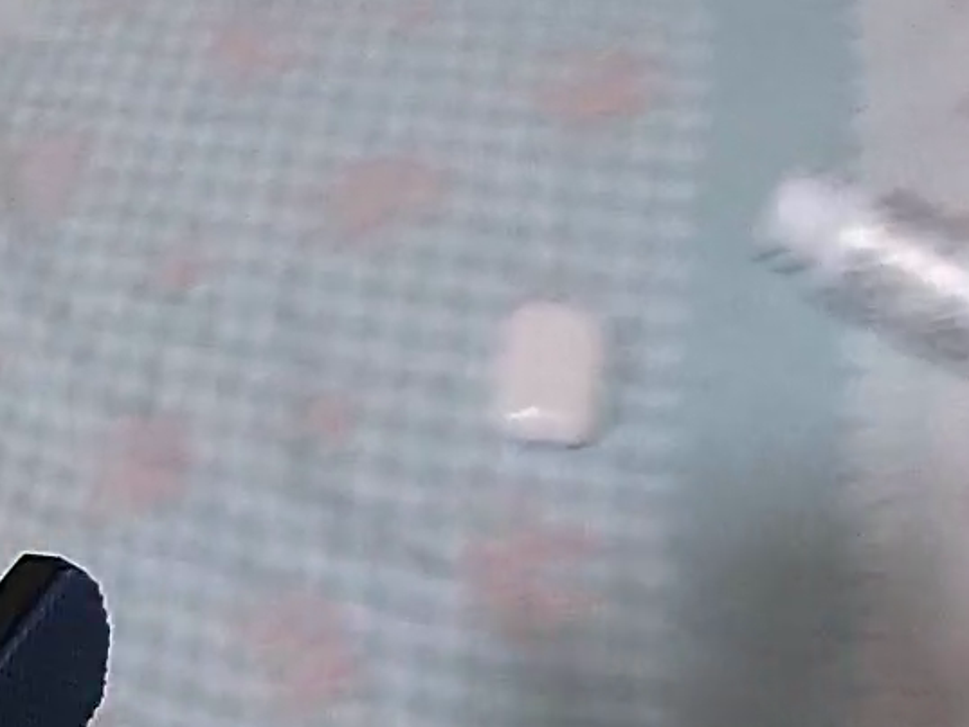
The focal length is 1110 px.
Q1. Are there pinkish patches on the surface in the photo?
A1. Yes, there are several pinkish patches on it.

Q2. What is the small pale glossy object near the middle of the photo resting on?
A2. A checked cloth or mat

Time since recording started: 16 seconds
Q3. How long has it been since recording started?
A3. 16 seconds

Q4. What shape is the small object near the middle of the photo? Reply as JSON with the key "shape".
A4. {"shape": "rounded rectangle"}

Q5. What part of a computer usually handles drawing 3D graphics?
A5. The graphics card (GPU)

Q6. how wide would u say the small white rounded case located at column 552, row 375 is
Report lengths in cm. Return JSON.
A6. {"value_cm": 4.5}

